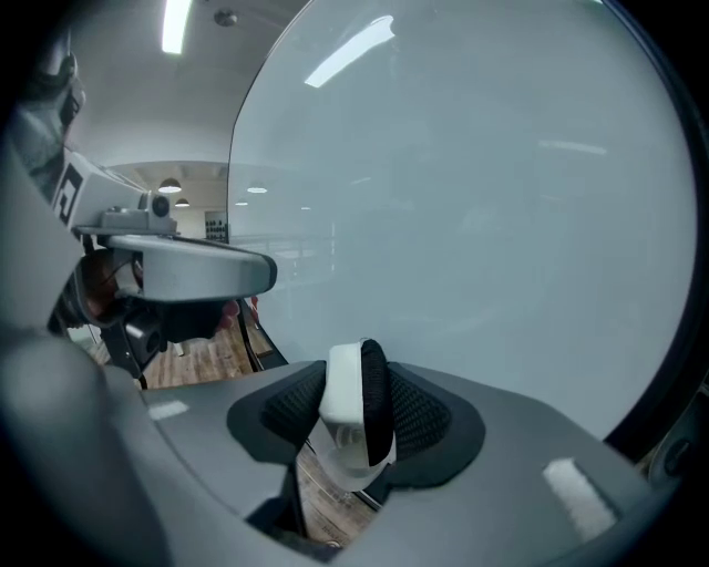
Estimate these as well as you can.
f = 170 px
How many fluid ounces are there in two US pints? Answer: There are 32 US fluid ounces in two US pints.
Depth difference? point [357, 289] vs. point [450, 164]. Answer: 70 mm.
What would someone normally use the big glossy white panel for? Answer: It looks like a whiteboard, which is normally used for writing and drawing with dry-erase markers.
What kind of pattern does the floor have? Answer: The floor has a wood-grain plank pattern.
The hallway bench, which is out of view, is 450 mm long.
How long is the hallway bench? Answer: The hallway bench is 450 mm long.
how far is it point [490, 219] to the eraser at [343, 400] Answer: 128 mm.
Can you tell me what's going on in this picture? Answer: A gripper holds a white and black eraser-like object in front of a large, glossy white board, with another gripper device off to the left in an indoor space.
